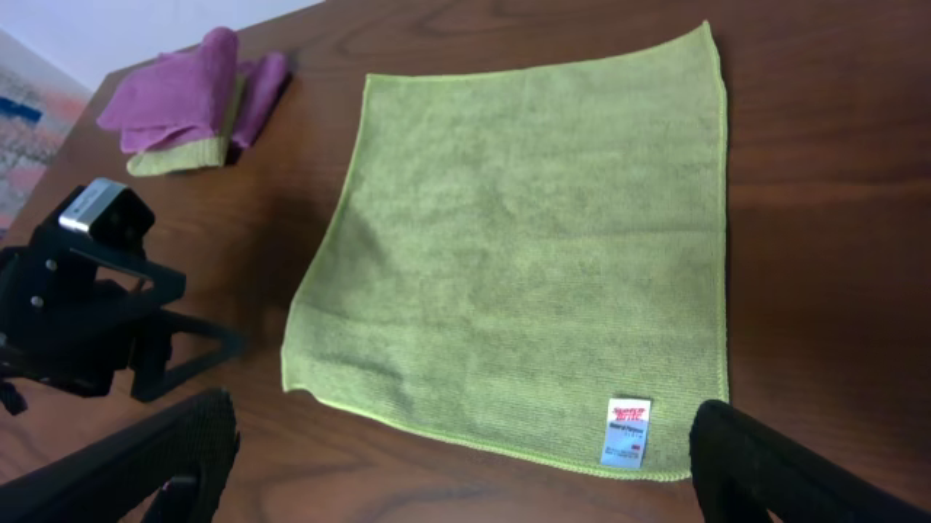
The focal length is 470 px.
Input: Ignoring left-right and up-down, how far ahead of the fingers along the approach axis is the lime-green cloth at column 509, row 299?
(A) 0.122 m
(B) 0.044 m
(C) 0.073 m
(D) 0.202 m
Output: (D)
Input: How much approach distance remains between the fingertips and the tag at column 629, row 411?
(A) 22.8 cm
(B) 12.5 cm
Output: (B)
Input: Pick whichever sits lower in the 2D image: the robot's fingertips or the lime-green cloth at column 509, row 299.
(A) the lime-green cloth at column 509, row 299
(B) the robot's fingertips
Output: (B)
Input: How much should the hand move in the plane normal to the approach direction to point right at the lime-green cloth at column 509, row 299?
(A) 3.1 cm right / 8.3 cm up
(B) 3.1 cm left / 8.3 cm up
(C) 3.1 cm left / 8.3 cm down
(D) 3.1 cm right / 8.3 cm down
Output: (D)
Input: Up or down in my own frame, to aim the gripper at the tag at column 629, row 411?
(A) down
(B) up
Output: (A)
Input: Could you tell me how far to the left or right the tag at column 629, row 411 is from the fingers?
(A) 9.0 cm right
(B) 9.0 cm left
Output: (A)
